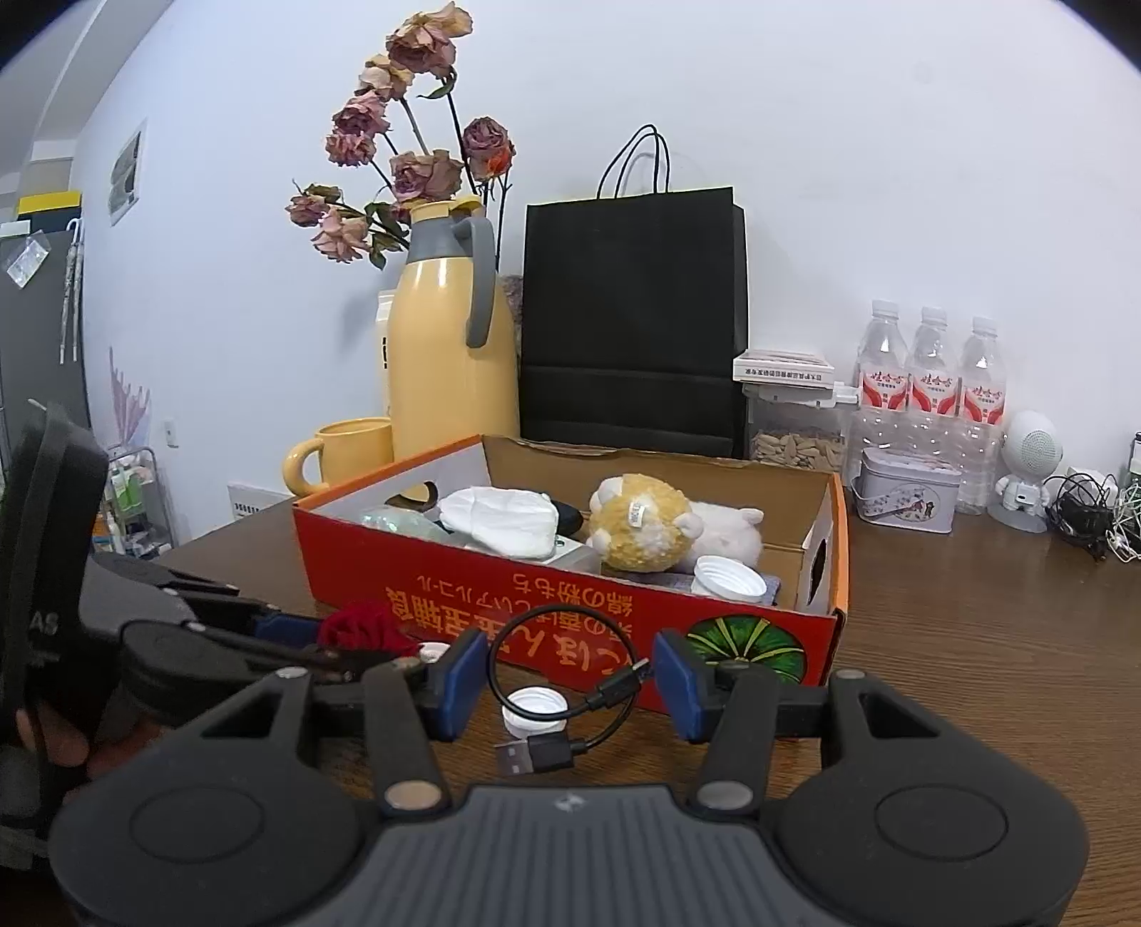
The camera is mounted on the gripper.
Making a collage where they overlap and the real depth order is kept, which of the plush toy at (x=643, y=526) or the white lid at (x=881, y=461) goes behind? Answer in JSON.

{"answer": "the white lid"}

Hooking the yellow mug and towing it rightward across the picture would take it which way, toward the centre or away from the centre? Answer in JSON.

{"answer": "toward the centre"}

If a point cloud filter discards everything nearer than a cutoff distance, which of the plush toy or the yellow mug could survive while the other is cut? Answer in JSON.

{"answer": "the yellow mug"}

In this photo, which edge of the plush toy faces toward the white lid: left or right? Answer in JSON.

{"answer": "right"}

From the camera's viewpoint, on which side of the white lid is the yellow mug located: right or left? Answer in JSON.

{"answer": "left"}

